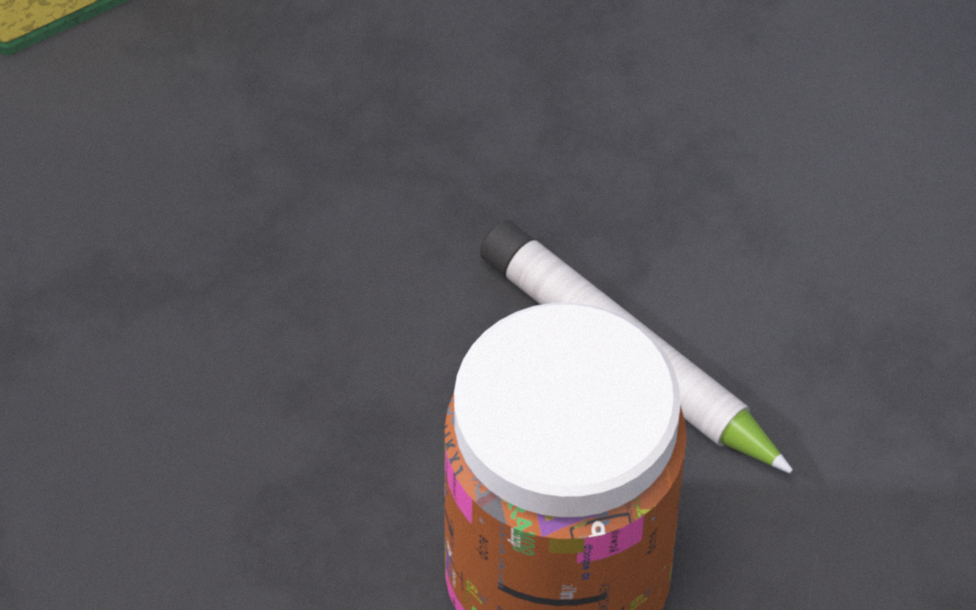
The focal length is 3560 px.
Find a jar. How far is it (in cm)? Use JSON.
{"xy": [563, 465], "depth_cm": 91.5}
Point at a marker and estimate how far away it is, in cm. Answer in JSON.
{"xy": [694, 383], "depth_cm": 103.0}
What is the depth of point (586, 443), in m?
0.92
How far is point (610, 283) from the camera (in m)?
1.06
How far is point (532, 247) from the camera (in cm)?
105.5
